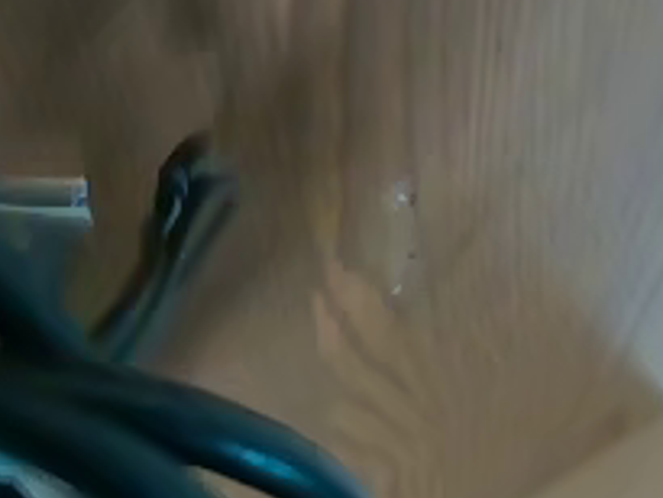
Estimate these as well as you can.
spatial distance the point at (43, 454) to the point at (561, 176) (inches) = 18
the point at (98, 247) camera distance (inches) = 14
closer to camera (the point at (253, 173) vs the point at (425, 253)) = point at (253, 173)
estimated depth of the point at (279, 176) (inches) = 15
